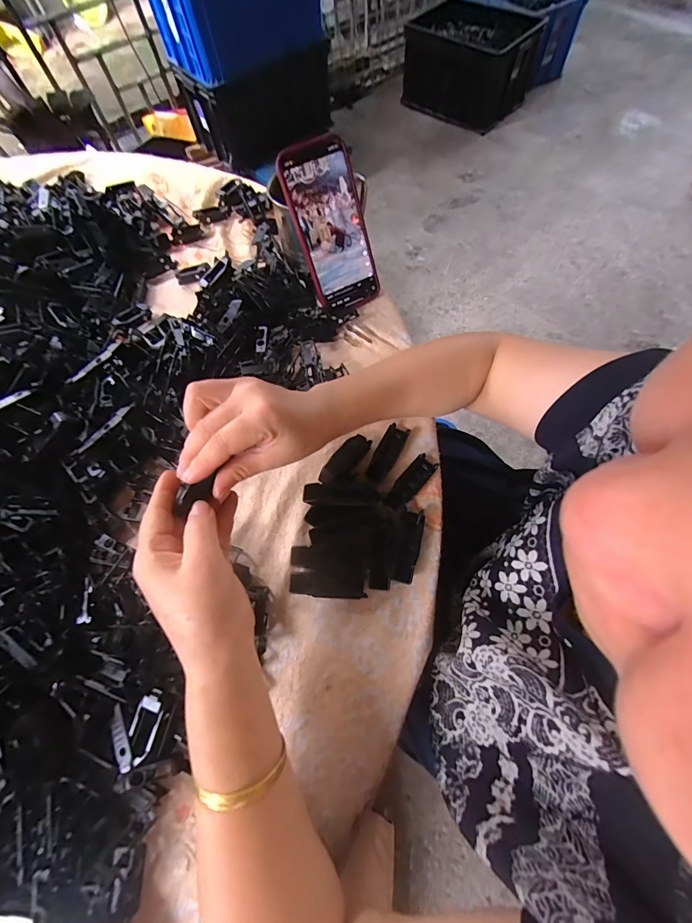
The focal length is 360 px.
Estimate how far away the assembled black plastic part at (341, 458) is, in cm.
35.5
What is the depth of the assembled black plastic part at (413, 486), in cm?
35.0
